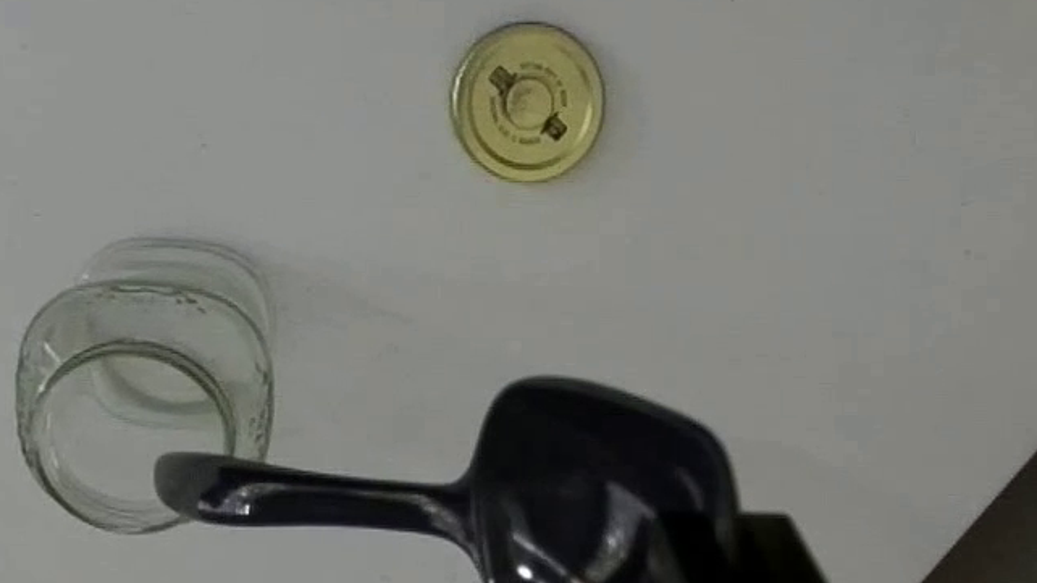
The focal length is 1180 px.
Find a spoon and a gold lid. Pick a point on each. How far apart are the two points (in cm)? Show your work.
Spoon: pixel (590, 459), depth ~ 18.4 cm
Gold lid: pixel (525, 92), depth ~ 50.9 cm
Offset in the image plane ~ 15.8 cm
Depth offset = 50.9 - 18.4 = 32.5 cm
Straight-line distance = sqrt(offset in the image plane**2 + depth offset**2) = sqrt(15.8**2 + 32.5**2) = 36.1 cm
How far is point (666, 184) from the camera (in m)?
0.540
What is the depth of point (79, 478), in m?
0.360
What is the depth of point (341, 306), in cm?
53.0
